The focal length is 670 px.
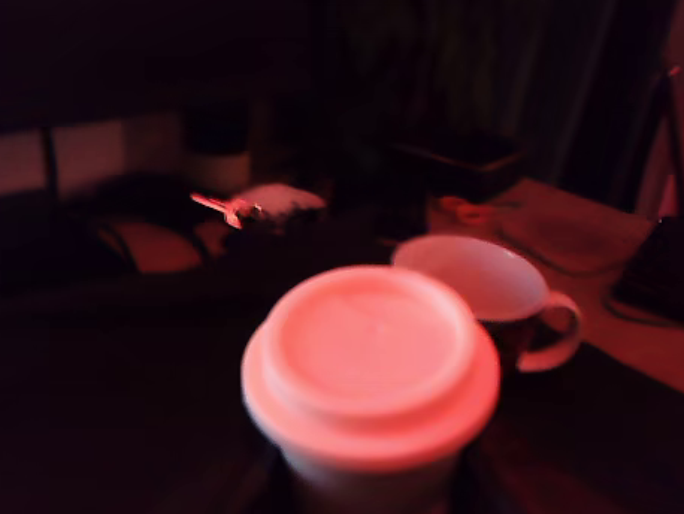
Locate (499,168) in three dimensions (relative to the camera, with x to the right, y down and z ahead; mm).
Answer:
(152, -86, 650)

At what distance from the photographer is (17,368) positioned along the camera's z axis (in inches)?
14.58

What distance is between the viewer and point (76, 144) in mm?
584

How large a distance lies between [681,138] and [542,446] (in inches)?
40.64

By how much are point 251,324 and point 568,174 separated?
31.41 inches

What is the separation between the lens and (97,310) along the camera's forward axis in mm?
416

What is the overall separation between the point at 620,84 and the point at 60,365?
94.1cm

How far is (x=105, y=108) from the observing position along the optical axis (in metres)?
0.472

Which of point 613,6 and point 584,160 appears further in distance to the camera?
point 584,160

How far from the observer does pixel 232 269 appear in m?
0.472

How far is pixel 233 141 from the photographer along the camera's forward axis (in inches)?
23.94

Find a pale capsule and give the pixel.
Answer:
(371, 363)

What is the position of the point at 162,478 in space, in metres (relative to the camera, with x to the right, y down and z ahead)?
(-0.085, 0.105, 0.320)

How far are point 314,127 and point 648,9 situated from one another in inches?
24.68

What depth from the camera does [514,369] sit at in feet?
1.249

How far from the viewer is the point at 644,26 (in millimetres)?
998

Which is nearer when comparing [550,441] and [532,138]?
[550,441]

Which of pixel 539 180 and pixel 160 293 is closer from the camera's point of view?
pixel 160 293
